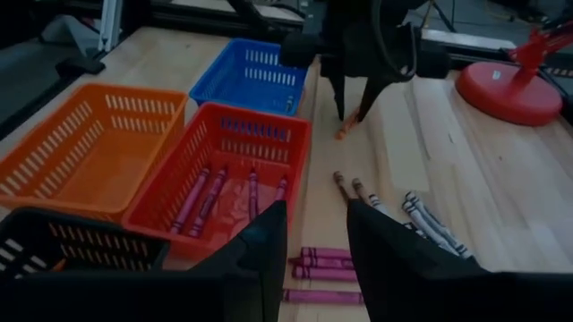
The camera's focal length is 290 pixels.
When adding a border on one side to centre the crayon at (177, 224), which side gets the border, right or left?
left
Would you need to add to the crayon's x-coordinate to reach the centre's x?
yes
